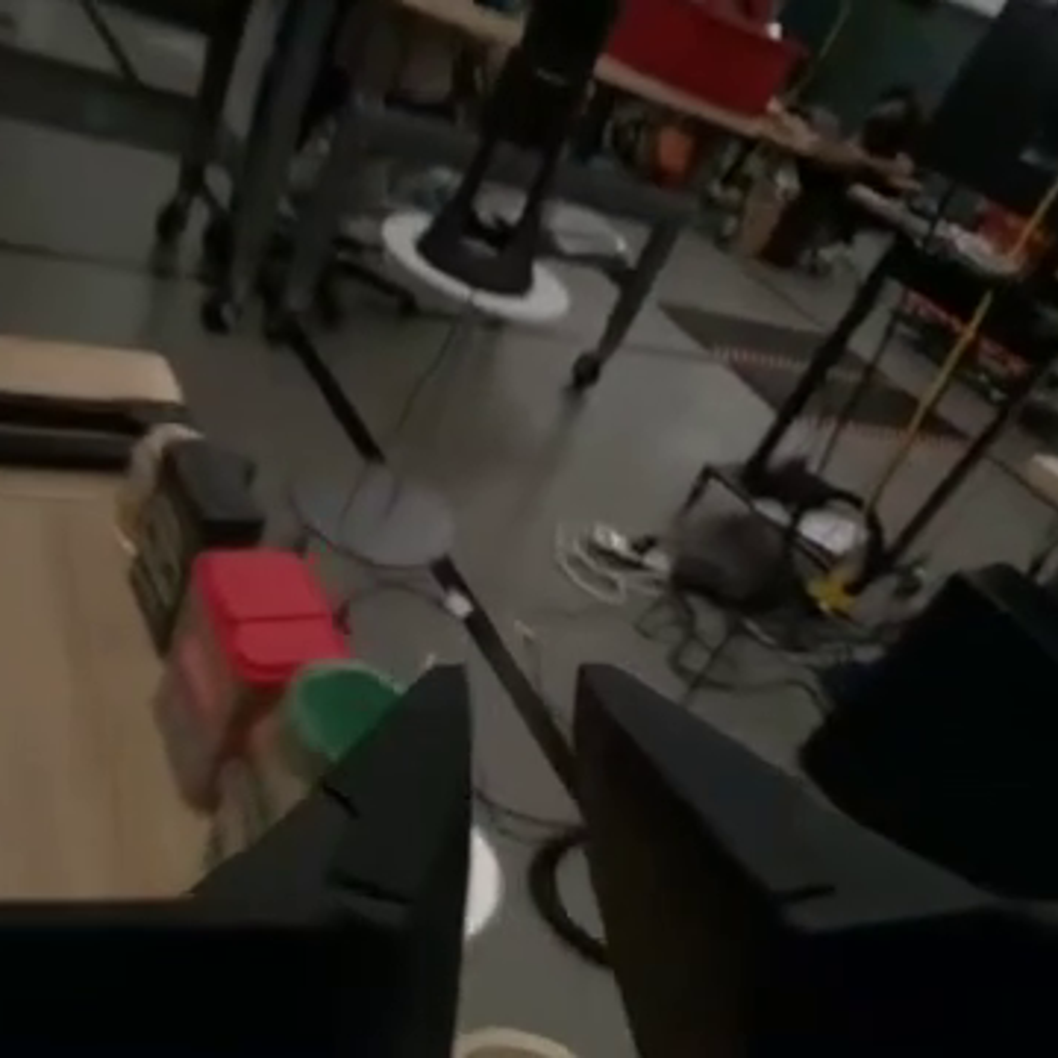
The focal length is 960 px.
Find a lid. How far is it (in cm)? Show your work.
Location: (254, 583)
Edge pixels: (195, 587), (321, 587)
Apparent size = 321 - 195 = 126 px
Real size ~ 4.8 cm
Distance from the camera = focal length * real size / apparent size = 960 * 4.8 / 126 = 36.6 cm
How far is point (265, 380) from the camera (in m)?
2.53
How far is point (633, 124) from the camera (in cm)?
290.8
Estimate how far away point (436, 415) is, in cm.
273.5
